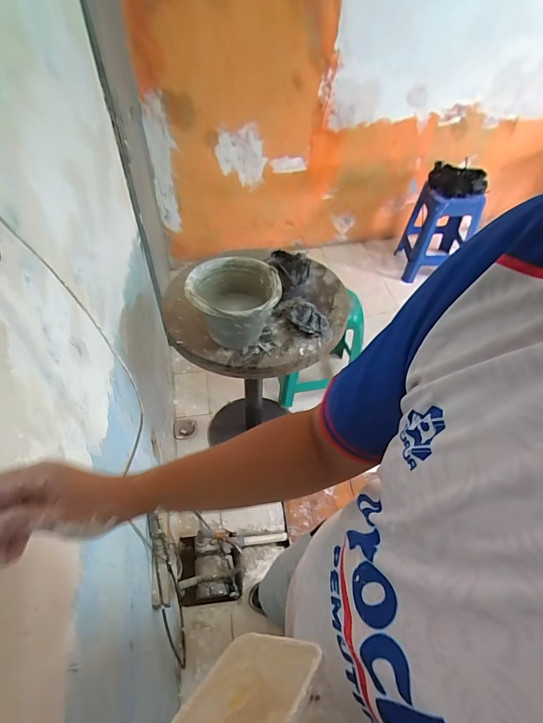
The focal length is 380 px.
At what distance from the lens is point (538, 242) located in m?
0.233

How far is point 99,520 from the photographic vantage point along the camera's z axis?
309 millimetres

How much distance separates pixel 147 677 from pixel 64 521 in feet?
2.433

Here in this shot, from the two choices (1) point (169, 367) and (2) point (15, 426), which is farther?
(1) point (169, 367)

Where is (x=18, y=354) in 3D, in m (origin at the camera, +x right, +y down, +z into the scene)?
(-0.354, -0.001, 0.512)

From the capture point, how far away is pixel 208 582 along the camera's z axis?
4.198 feet

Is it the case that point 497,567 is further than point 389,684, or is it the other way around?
point 389,684

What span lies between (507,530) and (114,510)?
0.301m

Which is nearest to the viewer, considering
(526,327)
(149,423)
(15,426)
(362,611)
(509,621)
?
(509,621)

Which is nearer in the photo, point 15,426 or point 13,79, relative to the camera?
point 15,426

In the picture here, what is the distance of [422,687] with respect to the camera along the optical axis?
213 millimetres

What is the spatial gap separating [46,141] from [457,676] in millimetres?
1089

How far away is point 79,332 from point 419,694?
2.563 feet

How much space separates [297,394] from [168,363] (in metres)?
0.652

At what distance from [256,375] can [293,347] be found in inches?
5.40

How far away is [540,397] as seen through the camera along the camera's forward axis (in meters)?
0.198

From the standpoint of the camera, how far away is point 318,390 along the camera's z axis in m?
1.933

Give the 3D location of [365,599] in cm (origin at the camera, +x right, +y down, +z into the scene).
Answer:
(7.6, 20.0, 28.5)

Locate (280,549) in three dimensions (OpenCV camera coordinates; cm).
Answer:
(2.7, 77.2, 139.8)

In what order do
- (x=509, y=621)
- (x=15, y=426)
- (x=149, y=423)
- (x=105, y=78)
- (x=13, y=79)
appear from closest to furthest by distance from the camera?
(x=509, y=621)
(x=15, y=426)
(x=13, y=79)
(x=105, y=78)
(x=149, y=423)

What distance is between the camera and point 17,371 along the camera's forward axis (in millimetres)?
495

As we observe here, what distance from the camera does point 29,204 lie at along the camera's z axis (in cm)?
63.6

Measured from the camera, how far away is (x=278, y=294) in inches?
41.96
